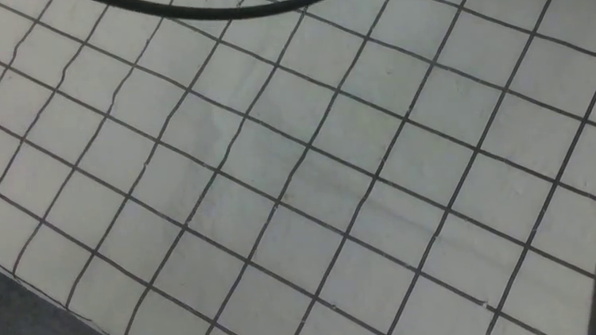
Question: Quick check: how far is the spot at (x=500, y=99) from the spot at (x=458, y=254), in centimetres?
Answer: Around 9.5 cm.

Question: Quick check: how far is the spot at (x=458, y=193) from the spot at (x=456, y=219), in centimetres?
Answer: Around 1.5 cm.

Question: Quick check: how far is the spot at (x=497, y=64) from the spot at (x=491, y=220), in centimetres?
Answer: Around 9.6 cm.

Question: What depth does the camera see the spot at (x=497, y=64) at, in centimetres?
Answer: Roughly 42.4 cm.

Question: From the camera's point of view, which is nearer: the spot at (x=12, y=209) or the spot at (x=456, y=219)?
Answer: The spot at (x=456, y=219) is closer.

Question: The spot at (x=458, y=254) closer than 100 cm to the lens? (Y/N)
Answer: Y

